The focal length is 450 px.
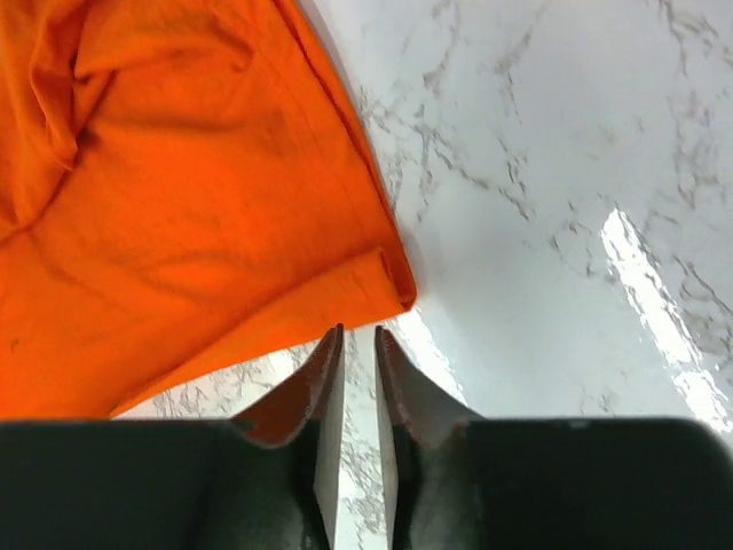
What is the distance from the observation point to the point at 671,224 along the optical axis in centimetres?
15.0

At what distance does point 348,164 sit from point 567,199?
87 mm

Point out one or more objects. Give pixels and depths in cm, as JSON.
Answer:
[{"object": "orange hem", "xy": [378, 281], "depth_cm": 18.4}]

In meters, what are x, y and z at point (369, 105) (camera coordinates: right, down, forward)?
(0.002, -0.070, 0.183)

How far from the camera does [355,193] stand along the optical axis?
0.189 metres

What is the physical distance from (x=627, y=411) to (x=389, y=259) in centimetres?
10.8

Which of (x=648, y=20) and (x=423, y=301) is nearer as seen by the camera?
(x=648, y=20)

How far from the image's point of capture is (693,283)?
0.151 metres

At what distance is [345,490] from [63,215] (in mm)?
225

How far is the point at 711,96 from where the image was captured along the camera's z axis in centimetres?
14.0

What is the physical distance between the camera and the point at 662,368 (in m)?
0.159

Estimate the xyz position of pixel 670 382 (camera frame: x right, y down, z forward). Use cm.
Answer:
(11.0, 3.8, 15.9)

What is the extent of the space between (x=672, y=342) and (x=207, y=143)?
211 millimetres

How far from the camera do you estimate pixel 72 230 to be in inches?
10.30

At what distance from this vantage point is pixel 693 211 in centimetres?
14.7

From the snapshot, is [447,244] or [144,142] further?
[144,142]

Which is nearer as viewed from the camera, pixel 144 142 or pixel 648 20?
pixel 648 20

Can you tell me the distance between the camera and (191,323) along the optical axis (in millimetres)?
240
